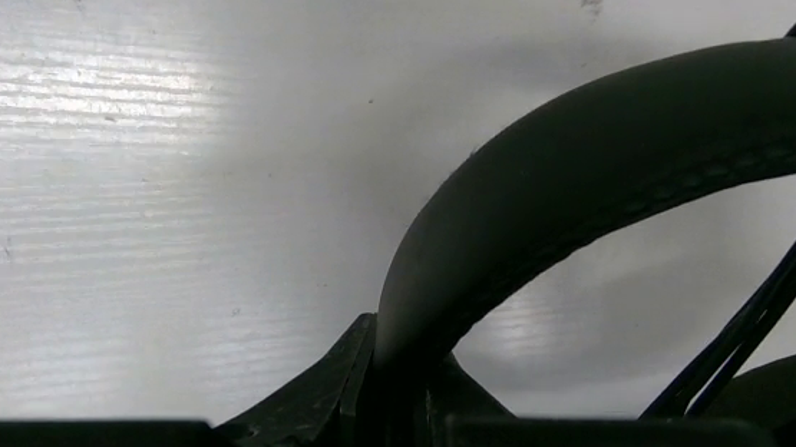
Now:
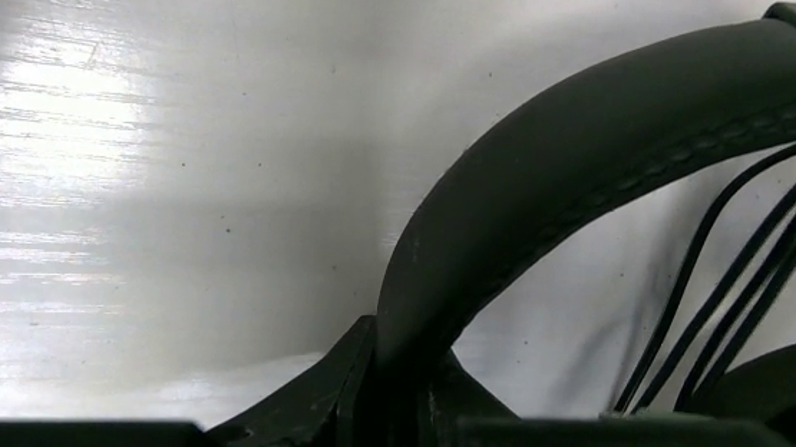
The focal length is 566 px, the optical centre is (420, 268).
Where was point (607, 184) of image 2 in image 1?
on the gripper
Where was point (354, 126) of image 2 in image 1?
out of view
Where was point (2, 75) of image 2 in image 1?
out of view
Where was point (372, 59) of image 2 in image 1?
out of view
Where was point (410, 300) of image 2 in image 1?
on the gripper
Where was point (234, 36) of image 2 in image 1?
out of view
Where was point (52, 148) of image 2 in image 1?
out of view
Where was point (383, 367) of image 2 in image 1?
on the gripper
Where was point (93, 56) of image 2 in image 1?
out of view
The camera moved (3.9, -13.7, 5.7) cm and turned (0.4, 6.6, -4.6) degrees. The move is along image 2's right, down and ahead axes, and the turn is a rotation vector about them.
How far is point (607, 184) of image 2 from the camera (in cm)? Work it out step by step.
Match in image 1: it moves with the camera, so can't triangulate
Depth by eye ~ 8.0 cm
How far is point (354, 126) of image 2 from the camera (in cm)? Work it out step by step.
Match in image 1: out of view, so can't triangulate
Depth by eye ~ 13.1 cm
